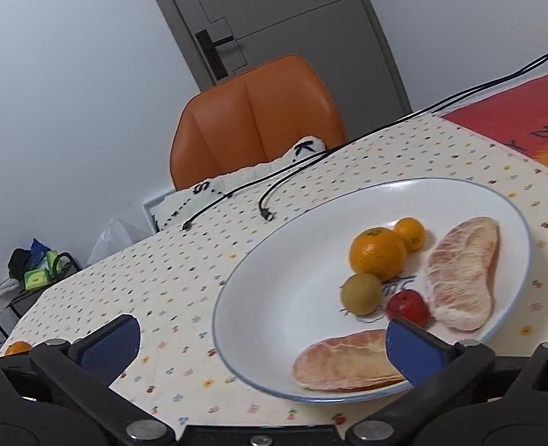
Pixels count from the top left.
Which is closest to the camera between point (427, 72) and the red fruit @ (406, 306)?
red fruit @ (406, 306)
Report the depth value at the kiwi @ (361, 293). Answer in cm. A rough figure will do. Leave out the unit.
23
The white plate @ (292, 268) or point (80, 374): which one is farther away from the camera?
white plate @ (292, 268)
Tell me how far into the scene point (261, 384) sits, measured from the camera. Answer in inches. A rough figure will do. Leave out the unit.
7
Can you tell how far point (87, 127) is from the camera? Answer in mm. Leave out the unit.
1637
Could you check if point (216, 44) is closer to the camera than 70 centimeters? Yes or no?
no
